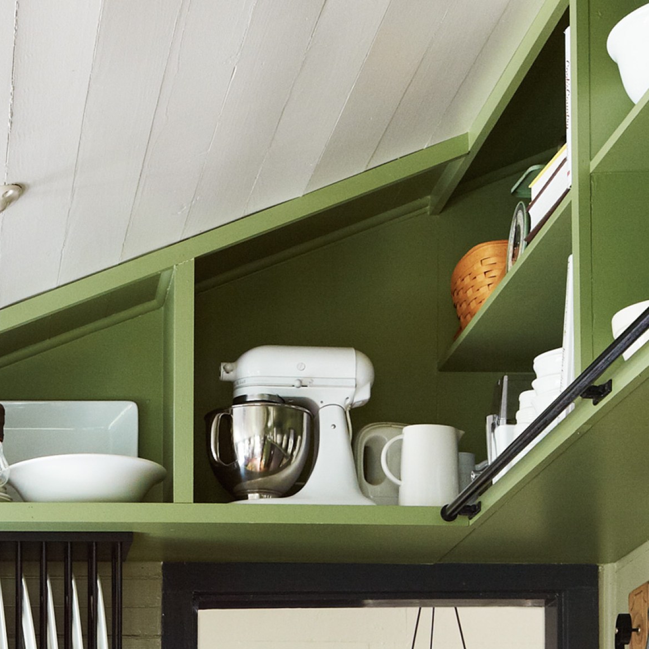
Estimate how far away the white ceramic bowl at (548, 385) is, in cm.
348.3
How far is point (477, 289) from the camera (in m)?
4.293
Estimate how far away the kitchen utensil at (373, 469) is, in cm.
444.9
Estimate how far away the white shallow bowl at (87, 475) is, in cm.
395.5
